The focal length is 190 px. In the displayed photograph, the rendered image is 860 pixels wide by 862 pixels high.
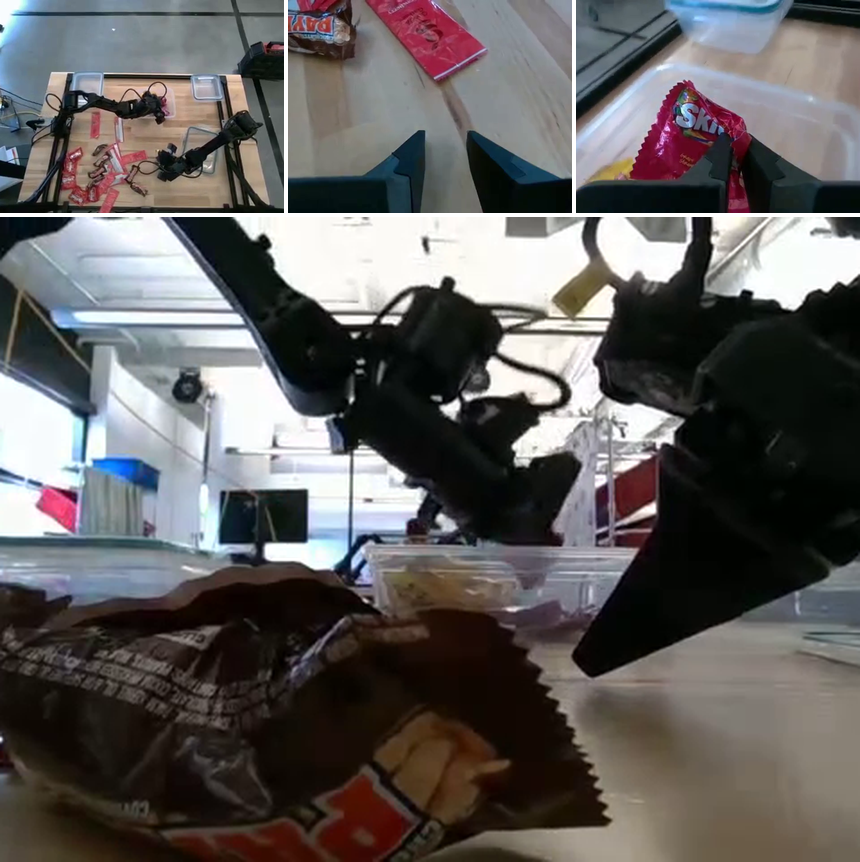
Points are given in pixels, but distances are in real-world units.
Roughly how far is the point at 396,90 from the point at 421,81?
0.02m

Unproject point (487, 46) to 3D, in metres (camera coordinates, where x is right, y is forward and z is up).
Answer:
(0.044, 0.145, 0.045)

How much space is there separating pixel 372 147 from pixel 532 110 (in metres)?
0.10

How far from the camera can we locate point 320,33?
131mm

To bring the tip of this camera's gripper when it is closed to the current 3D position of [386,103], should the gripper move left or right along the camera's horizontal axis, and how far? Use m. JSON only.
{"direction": "left", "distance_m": 0.041}

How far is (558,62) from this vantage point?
137 millimetres

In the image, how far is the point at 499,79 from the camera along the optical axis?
0.13 meters

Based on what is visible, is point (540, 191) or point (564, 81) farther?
point (564, 81)

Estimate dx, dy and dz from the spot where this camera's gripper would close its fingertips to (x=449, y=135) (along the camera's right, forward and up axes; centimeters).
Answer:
(0.0, 0.9, 0.0)

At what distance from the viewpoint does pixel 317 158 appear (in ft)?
0.38

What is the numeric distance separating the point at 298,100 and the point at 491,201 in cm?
13.5

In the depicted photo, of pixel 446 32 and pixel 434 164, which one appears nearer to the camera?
pixel 434 164

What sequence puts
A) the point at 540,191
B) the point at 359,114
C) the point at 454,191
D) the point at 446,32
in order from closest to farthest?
the point at 540,191
the point at 454,191
the point at 359,114
the point at 446,32

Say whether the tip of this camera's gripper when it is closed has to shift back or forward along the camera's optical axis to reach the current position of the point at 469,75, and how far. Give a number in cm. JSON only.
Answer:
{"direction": "forward", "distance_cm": 2.6}

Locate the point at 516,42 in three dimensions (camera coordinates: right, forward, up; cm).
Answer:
(6.6, 14.5, 4.9)

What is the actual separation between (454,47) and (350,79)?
0.261ft

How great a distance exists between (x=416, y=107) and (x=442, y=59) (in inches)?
1.59

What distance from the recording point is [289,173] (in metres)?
0.11

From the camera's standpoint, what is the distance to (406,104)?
128 mm

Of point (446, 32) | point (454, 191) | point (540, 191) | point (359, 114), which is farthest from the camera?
point (446, 32)

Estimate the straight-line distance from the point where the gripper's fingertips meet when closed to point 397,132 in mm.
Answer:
34

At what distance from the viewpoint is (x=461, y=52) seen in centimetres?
14.0

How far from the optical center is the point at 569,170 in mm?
106

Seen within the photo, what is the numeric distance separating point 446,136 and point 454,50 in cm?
6.4

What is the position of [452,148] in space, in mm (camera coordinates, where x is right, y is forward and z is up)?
(13, 114, -25)

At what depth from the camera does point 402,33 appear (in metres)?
0.15

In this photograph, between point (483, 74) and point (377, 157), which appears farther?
point (483, 74)
